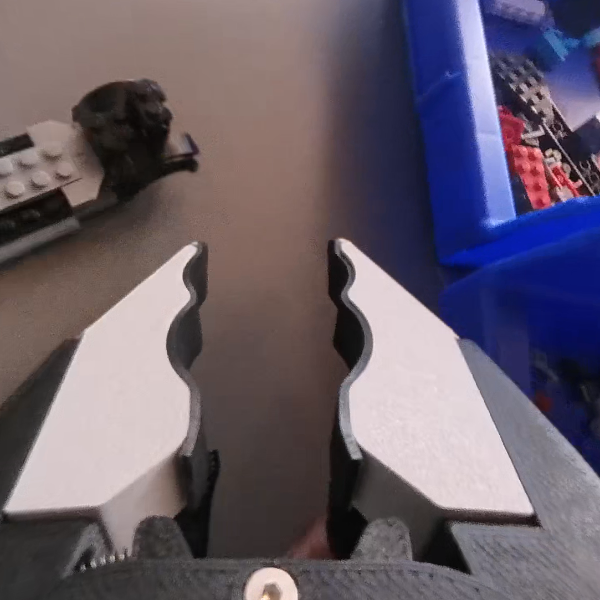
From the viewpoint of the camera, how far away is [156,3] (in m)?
0.189

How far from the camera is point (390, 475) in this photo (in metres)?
0.070

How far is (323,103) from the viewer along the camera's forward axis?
0.675 ft

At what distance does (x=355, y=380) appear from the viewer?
8.8 centimetres

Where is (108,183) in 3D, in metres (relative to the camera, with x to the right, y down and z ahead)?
(-0.067, -0.041, 0.151)

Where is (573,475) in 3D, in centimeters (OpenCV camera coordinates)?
(4.2, 2.7, 7.2)

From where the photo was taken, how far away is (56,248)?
0.504ft

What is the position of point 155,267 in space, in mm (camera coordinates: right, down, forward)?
(-55, -13, 164)

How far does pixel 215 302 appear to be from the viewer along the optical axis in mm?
168

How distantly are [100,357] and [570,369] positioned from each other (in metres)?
0.202

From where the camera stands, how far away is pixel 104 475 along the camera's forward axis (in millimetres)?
66

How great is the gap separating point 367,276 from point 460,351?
0.105ft

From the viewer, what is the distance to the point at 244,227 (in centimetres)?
17.9

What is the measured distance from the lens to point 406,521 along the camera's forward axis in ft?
0.224
